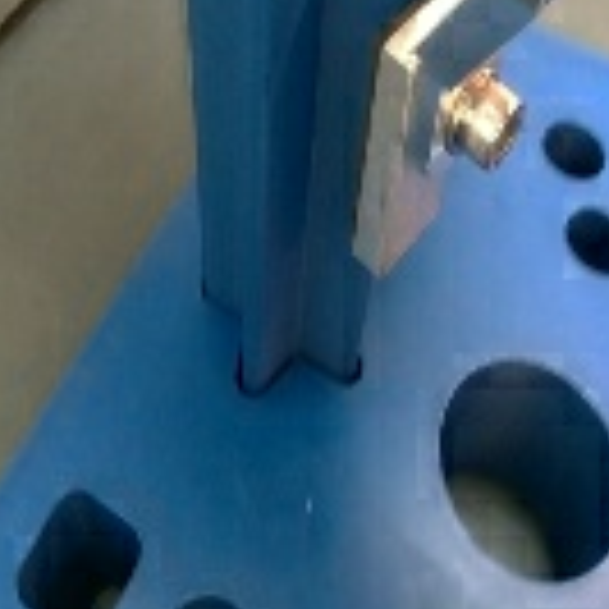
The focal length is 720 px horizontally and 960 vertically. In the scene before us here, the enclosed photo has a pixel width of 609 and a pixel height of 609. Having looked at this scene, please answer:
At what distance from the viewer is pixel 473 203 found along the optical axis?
207 millimetres

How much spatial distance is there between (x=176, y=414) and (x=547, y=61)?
0.149 m

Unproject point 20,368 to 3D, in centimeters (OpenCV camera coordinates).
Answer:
(-9.5, 1.6, 23.3)

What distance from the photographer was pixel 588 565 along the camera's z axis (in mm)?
182

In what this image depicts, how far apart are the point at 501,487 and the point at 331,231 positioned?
93 mm

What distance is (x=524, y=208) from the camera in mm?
207

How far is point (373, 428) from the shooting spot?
0.570 ft

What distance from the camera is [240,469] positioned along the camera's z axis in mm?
167

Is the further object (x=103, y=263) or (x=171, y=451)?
(x=103, y=263)

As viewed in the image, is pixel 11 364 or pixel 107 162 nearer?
pixel 11 364

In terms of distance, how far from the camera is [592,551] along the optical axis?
0.181 m

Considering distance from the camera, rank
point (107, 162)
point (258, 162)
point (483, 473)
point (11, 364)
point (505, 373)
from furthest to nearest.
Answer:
point (107, 162) → point (11, 364) → point (483, 473) → point (505, 373) → point (258, 162)

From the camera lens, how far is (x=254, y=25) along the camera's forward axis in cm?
11.5

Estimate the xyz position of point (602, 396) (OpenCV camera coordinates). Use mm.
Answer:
(73, 17, 181)

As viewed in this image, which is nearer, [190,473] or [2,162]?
[190,473]

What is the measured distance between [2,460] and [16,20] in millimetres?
166

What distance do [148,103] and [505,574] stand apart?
7.92 inches

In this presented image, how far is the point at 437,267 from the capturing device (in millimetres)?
196

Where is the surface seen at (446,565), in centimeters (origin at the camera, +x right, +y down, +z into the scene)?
(3.1, 4.3, 16.0)

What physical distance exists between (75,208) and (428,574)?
0.560 ft

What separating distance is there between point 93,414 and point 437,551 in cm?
8.4

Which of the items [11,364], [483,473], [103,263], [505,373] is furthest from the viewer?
[103,263]

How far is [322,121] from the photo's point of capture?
0.137 metres
